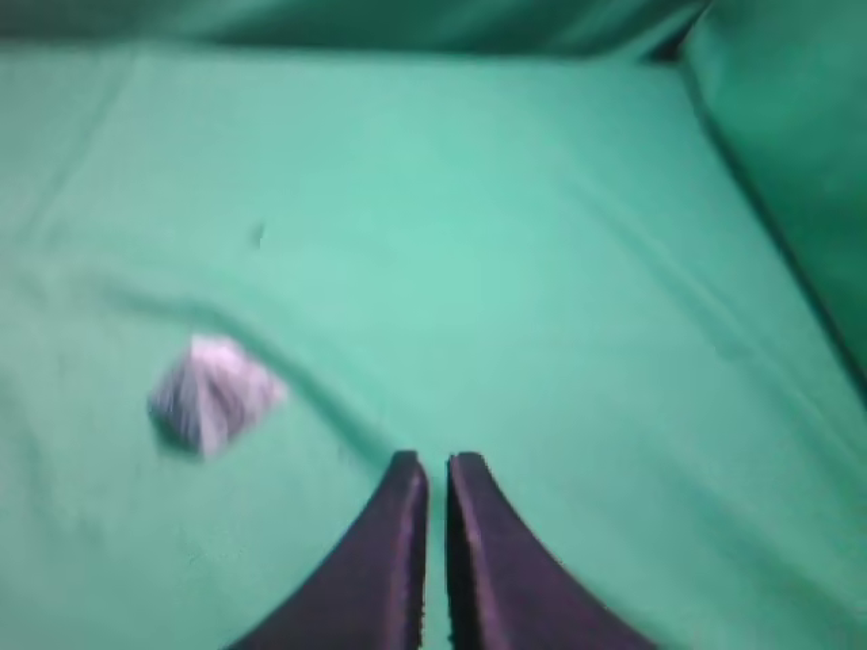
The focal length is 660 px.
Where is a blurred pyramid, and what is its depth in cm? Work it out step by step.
Location: (212, 394)
Edge pixels: (176, 444), (248, 355)
Size in the image = sqrt((248 - 176)^2 + (444 - 355)^2) = 114 px
Physical size: about 6.6 cm
Depth = focal length * physical size / size in the image = 660 * 6.6 / 114 = 38.2 cm
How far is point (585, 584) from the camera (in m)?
0.335
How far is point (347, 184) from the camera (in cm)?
55.0
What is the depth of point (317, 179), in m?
0.554
